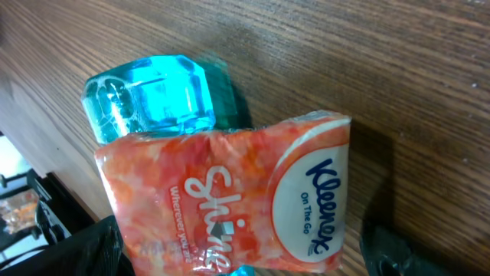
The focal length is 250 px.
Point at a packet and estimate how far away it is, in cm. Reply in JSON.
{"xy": [228, 199], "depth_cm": 7.0}
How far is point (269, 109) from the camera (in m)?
0.104
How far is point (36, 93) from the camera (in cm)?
27.3
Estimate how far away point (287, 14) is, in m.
0.086
